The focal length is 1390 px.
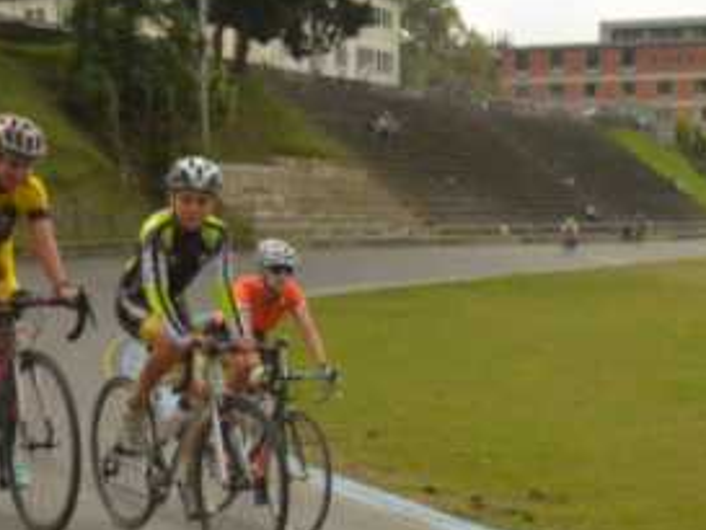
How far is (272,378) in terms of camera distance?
6.60 metres

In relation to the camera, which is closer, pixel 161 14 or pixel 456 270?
pixel 456 270

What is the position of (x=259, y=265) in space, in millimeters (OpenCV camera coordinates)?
(-496, -1, 7397)

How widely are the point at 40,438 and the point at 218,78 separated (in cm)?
3967

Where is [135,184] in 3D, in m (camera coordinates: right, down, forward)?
(-6.65, -2.47, 42.30)

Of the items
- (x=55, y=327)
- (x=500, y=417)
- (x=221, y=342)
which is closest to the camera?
(x=221, y=342)

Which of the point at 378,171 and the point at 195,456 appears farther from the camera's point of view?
the point at 378,171

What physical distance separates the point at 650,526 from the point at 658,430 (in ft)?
11.0

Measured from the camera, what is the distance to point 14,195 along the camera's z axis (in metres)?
6.52

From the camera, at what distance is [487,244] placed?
51395mm

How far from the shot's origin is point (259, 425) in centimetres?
635

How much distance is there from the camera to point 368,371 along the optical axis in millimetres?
14946

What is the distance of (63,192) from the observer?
38327 mm

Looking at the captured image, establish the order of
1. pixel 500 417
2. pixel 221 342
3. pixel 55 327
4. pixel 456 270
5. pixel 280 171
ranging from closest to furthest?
pixel 221 342 < pixel 500 417 < pixel 55 327 < pixel 456 270 < pixel 280 171

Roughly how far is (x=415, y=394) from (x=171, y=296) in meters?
6.78

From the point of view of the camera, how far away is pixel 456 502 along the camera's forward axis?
8534 mm

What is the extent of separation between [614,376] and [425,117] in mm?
59123

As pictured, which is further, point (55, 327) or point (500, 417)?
point (55, 327)

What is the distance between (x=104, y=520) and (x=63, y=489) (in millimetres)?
677

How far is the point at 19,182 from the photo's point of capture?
6473mm

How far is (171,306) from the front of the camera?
6606 millimetres

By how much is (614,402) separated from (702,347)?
518 centimetres

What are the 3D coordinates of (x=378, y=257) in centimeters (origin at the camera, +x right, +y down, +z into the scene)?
(70, -21, 3933)
